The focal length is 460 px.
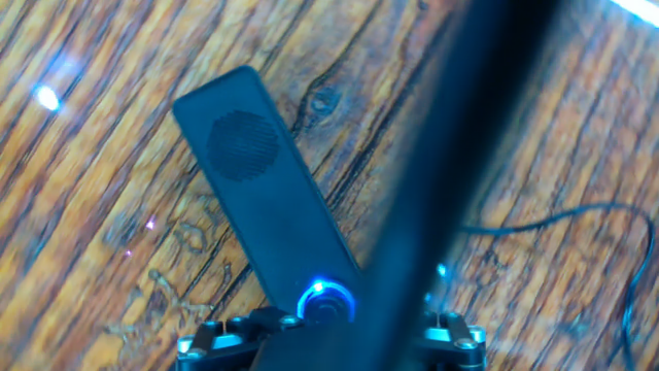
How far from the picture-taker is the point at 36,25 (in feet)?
1.111

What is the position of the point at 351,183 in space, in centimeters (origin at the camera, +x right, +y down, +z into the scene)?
(1.3, -0.6, 34.3)

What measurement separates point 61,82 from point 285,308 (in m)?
0.232

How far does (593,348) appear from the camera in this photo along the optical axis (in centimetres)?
34.6

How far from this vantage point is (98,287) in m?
0.337

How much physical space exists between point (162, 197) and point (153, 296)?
7.2cm

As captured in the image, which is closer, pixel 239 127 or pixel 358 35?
pixel 239 127

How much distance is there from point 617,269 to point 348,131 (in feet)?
0.738

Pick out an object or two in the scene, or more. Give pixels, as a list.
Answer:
- thin cable [544,223]

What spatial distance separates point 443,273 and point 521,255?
0.060 metres

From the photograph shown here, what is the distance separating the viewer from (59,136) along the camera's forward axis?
0.338 m

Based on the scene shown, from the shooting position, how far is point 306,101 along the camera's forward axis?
34.3 cm

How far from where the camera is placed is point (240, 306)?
0.340 m

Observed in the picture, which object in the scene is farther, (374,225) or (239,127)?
(374,225)

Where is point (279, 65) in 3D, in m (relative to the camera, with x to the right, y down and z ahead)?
(-0.040, -0.093, 0.343)

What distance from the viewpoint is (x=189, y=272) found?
339 mm

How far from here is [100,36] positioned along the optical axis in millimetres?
340
